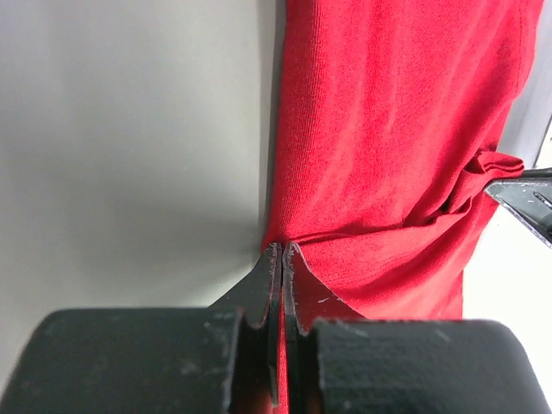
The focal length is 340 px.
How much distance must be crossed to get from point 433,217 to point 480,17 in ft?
0.406

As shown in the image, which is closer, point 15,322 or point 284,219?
point 15,322

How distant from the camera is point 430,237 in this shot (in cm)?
22.8

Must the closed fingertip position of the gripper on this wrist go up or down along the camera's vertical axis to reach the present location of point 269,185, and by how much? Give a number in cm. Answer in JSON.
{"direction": "up", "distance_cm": 2.9}

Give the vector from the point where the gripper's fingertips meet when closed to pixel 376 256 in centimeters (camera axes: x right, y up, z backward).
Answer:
(5.4, -0.9, -4.3)

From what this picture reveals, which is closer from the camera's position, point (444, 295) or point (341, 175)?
point (341, 175)

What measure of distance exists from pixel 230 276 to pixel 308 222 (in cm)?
4.2

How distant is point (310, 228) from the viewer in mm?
156

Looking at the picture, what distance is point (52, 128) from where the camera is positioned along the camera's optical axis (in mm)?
84

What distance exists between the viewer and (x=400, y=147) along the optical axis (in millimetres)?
183

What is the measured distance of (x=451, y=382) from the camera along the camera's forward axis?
0.097ft

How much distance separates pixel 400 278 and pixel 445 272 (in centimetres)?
7.7

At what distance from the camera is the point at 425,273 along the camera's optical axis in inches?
8.82

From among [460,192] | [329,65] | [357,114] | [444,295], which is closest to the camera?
[329,65]

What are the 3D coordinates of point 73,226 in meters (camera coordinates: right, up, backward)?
(-0.059, -0.005, -0.096)

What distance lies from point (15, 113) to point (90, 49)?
24 millimetres

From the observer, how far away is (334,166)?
0.492 ft

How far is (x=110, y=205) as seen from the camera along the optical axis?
0.101 meters

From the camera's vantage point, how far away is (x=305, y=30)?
11.9cm

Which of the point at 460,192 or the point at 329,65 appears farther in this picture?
the point at 460,192

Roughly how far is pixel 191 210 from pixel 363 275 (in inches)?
4.44

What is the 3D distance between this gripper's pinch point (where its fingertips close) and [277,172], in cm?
3.5

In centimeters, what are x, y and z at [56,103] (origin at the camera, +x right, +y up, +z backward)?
(-5.6, 2.6, -8.3)

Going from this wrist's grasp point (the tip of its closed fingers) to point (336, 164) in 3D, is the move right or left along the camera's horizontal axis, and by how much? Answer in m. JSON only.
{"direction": "right", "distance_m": 0.024}

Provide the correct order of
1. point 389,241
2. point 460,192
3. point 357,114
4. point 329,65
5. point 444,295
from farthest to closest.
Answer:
point 444,295 → point 460,192 → point 389,241 → point 357,114 → point 329,65

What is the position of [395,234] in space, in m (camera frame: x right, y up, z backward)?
(0.067, -0.016, -0.197)

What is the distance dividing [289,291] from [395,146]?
0.392ft
